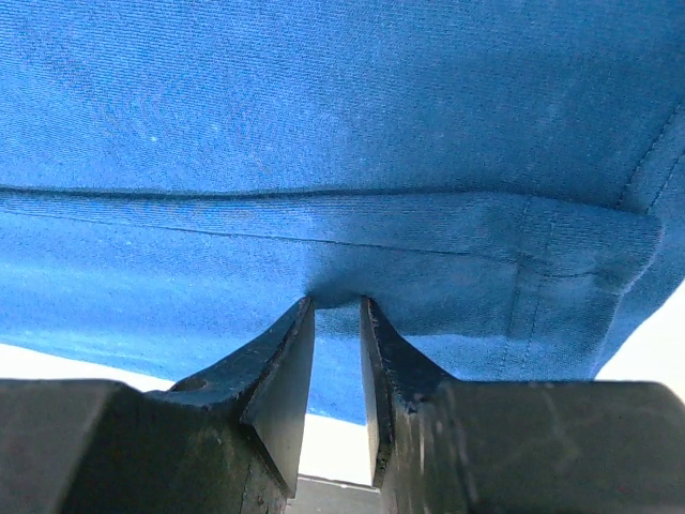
Q1. Please report the left/right offset of the blue cloth at pixel 467,165 from the gripper. Reply in plain English.
A1. Best guess: 3.4 cm to the right.

